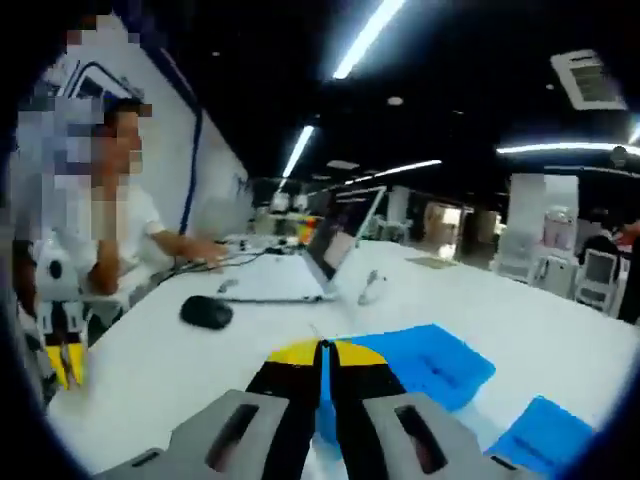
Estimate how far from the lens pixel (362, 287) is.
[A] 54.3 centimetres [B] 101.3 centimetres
[A]
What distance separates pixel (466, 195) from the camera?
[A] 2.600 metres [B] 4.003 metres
[B]
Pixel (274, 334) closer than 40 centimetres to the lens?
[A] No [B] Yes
[B]
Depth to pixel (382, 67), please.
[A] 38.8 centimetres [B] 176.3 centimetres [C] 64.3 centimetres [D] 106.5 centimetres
[B]
